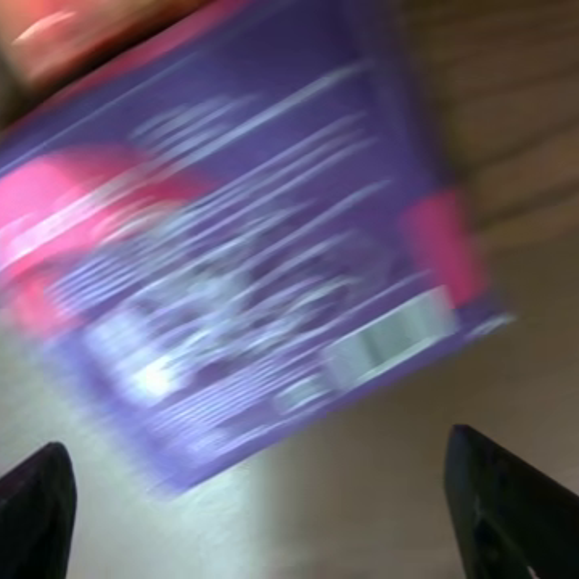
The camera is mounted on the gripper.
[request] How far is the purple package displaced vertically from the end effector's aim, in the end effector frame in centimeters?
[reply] 2.9 up
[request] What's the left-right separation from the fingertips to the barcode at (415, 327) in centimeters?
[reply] 5.0 right
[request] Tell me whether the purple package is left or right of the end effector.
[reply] left
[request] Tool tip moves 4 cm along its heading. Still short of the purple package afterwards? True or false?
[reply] True
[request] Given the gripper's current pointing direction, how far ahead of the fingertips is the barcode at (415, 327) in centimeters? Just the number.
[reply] 6.4
